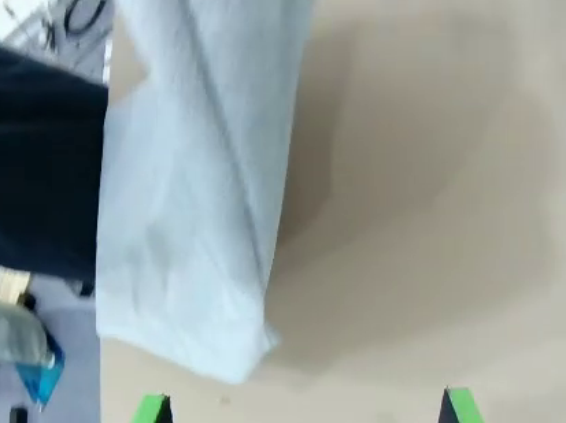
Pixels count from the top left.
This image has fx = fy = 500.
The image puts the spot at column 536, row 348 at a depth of 33 centimetres.
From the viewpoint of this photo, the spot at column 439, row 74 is 40 centimetres away.
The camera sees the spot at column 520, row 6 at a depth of 37 centimetres.
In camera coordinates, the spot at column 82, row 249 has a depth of 60 centimetres.
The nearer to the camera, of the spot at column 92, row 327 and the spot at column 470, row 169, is the spot at column 470, row 169.
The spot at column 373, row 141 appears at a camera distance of 42 centimetres.
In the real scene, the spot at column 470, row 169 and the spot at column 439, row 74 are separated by 9 centimetres, point to point.
